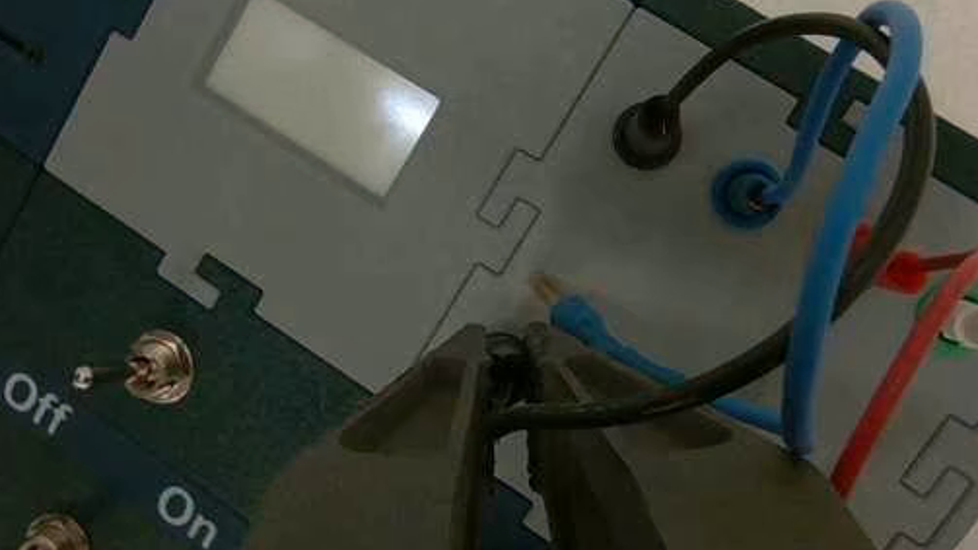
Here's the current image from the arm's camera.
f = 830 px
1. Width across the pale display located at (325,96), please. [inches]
1.0 in
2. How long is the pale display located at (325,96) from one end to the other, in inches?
2.0 in
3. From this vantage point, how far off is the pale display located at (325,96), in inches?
7.2 in
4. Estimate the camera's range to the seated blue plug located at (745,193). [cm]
16.4 cm
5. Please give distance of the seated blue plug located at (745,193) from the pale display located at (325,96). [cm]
9.1 cm
